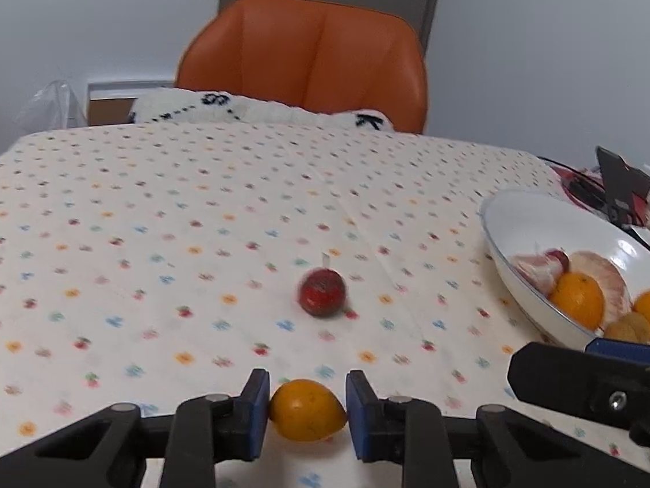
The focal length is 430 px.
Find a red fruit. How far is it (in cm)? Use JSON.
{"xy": [322, 292], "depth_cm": 22.3}
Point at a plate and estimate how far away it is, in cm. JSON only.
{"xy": [523, 222], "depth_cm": 31.8}
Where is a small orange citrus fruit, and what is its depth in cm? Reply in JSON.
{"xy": [577, 295], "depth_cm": 22.0}
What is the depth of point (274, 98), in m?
0.79
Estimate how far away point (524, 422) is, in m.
0.09
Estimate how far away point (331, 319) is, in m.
0.23
